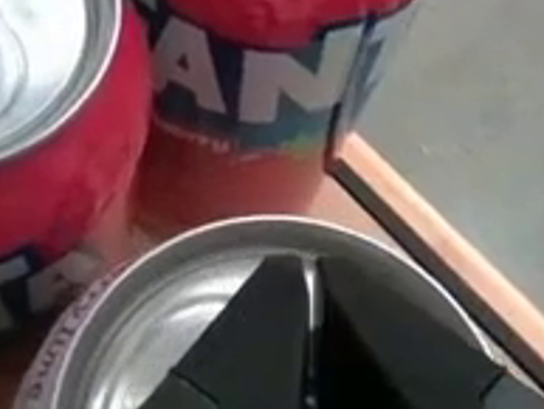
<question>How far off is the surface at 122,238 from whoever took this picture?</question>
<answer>~15.1 cm.</answer>
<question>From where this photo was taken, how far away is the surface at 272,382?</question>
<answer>~7.4 cm.</answer>
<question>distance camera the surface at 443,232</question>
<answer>~29.8 cm.</answer>
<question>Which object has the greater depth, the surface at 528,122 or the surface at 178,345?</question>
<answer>The surface at 528,122.</answer>
